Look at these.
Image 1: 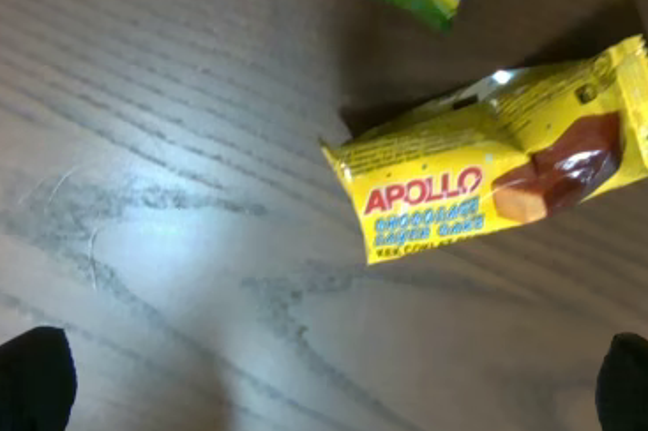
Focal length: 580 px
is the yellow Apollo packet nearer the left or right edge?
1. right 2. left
1. right
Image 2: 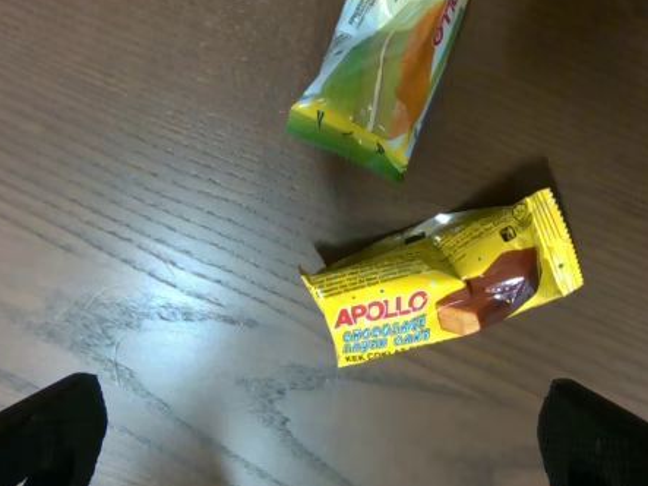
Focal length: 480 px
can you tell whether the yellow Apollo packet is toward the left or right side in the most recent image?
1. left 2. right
2. right
